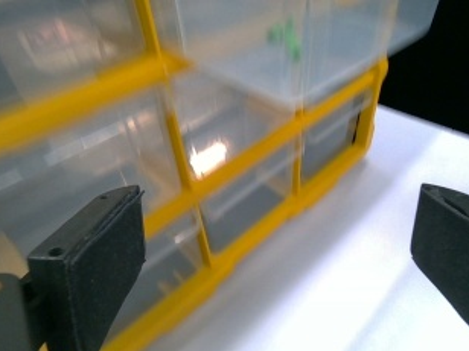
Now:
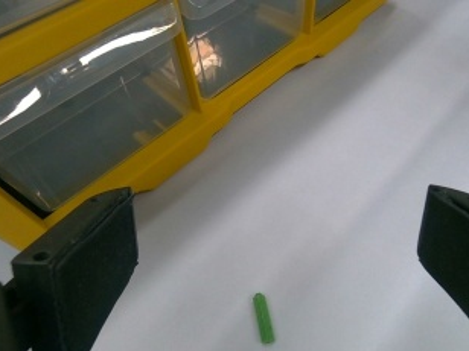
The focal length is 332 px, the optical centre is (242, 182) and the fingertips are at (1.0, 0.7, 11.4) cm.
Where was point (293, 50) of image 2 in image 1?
[283, 209]
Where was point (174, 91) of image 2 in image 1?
[191, 248]
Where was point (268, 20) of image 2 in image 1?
[265, 181]
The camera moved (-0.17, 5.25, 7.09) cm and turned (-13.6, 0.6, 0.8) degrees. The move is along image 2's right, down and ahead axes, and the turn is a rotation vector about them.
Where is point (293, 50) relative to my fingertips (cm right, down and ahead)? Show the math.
In image 1: (283, 209)
Lens distortion: small
With the camera's turn undone = (283, 209) rotated by (13.6, -0.6, -0.8) degrees = (280, 129)
Shift in y = 129 - 50 = 79 px
Pixels from centre = 129 - 182 = -53 px
Depth = (focal length * move down - pixels from centre * move ahead) / shift = (332 * 5.25 - (-53) * 7.09) / 79 = (1743 - (-375.77)) / 79 = 2118.77 / 79 = 26.8 cm
Right of the camera = (x - centre x) * depth / focal length = (293 - 242) * 26.8 / 332 = 4.1 cm
Down from the camera = (y - centre y) * depth / focal length = (50 - 182) * 26.8 / 332 = -10.7 cm
Offset = (right, down, depth) - fingertips = (4.1, -10.7, 26.8) - (1.0, 0.7, 11.4) = (3.1, -11.4, 15.4) cm
Between the fingers? no
